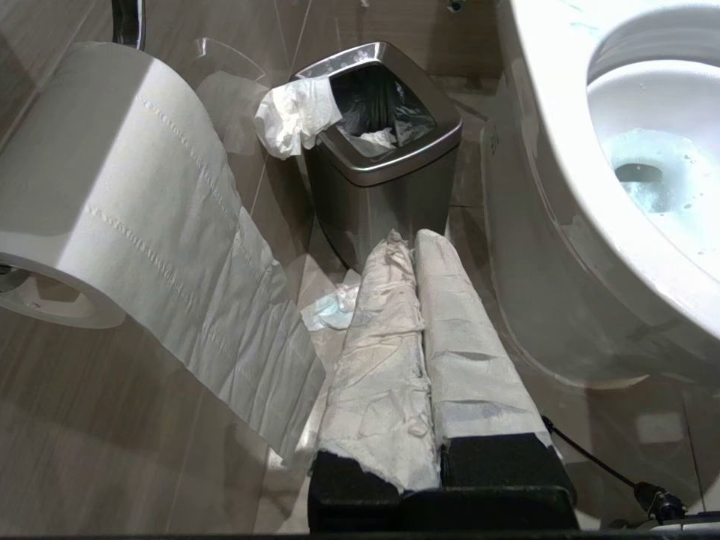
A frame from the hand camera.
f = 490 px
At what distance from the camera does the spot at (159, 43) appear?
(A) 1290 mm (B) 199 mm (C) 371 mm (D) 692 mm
(C)
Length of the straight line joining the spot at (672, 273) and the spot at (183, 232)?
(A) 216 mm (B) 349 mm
(B)
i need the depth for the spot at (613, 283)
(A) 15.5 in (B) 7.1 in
(A)
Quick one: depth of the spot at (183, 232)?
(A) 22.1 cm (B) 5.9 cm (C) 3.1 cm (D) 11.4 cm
(A)
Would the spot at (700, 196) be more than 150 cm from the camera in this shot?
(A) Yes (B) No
(B)
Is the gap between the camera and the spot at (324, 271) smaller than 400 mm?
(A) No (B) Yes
(A)
